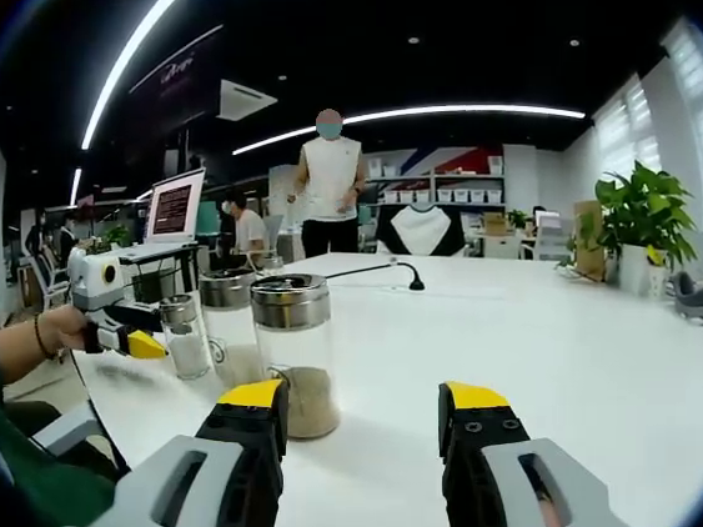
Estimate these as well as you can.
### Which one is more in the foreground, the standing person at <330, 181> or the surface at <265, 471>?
I'd say the surface at <265, 471>.

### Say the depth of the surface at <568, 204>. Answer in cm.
Roughly 368.7 centimeters from the viewpoint.

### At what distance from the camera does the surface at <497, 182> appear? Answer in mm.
I'd say 4261 millimeters.

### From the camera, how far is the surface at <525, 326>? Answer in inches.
Around 13.5 inches.

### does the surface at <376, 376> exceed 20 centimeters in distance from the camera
Yes.

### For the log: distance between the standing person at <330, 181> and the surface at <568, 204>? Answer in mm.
Close to 4734 millimeters.

